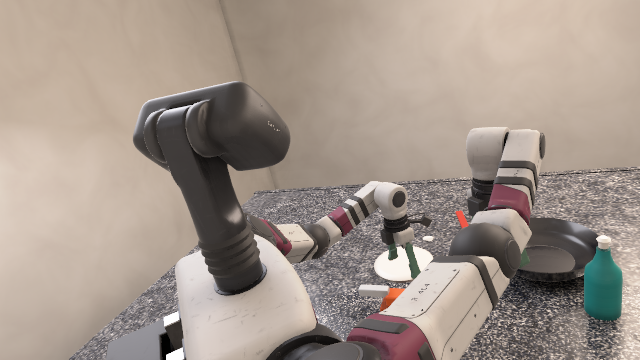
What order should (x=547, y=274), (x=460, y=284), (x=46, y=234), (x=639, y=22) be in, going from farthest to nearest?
(x=639, y=22) > (x=46, y=234) > (x=547, y=274) > (x=460, y=284)

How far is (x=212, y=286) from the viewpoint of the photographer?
510mm

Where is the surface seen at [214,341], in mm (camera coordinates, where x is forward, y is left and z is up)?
(412, 108, -165)

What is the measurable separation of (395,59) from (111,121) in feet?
7.060

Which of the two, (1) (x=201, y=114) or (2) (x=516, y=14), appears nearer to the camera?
(1) (x=201, y=114)

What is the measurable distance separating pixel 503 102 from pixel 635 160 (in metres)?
1.014

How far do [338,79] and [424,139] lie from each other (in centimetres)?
90.9

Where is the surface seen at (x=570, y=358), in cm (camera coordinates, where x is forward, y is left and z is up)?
(89.5, -55.8, -39.8)

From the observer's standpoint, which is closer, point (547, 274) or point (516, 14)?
point (547, 274)

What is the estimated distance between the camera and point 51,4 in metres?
2.254

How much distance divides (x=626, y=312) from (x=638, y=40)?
248.7 cm

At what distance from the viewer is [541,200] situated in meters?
1.536

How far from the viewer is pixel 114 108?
8.447 ft

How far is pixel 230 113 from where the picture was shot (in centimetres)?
41.4

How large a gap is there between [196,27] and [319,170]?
1678mm

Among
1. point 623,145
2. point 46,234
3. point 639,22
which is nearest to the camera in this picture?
point 46,234

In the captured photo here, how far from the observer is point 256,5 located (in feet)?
11.502

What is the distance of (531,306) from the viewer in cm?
106.1

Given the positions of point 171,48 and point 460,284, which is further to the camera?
point 171,48

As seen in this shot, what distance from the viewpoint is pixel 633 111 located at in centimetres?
282.1

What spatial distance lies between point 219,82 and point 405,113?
1.646 meters

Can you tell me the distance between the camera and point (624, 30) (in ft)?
8.707

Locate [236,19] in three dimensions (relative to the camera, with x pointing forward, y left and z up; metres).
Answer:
(3.629, 0.754, 1.449)
